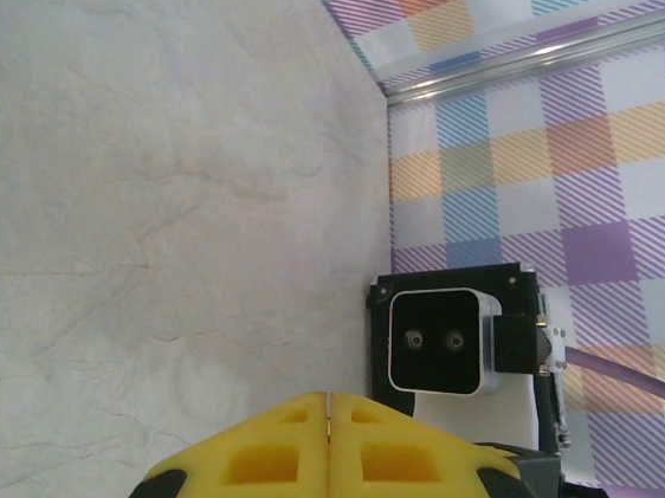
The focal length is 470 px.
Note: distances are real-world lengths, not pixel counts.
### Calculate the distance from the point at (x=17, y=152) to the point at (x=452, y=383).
238 millimeters or so.

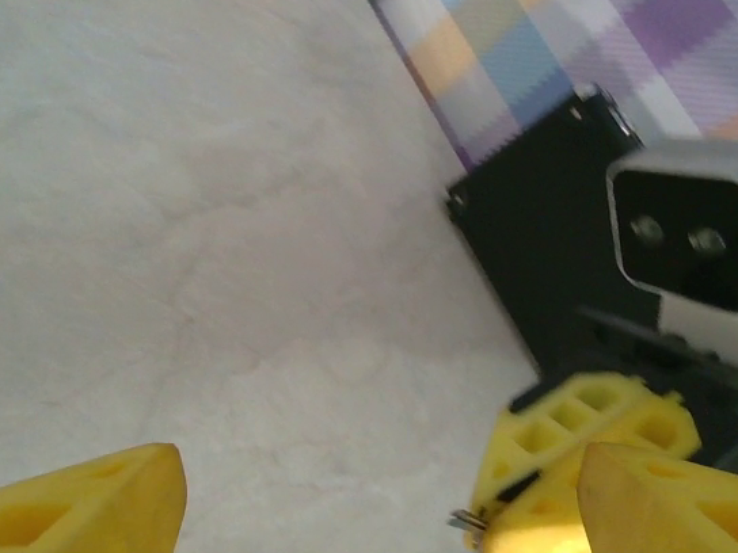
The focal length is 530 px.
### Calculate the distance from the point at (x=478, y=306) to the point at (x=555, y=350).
97 millimeters or so.

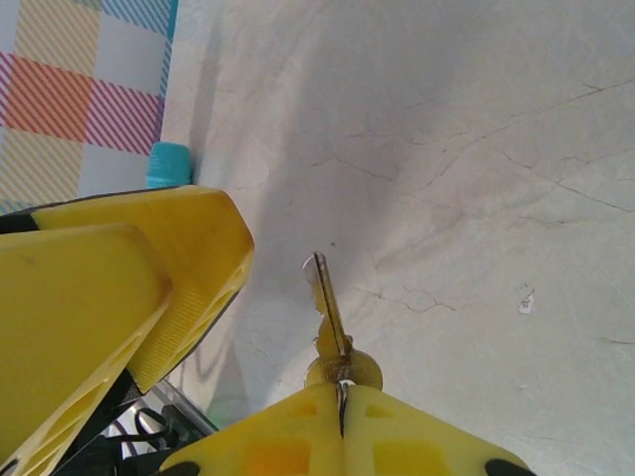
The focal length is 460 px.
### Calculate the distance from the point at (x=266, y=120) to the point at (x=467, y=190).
212 millimeters or so.

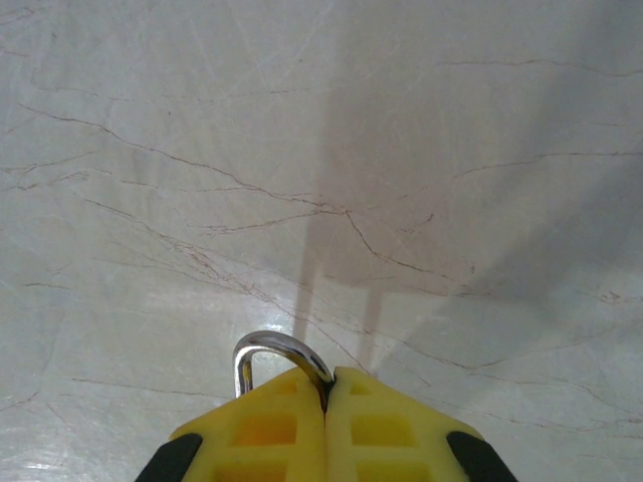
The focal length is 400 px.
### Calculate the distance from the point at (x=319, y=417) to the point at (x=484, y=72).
90 millimeters or so.

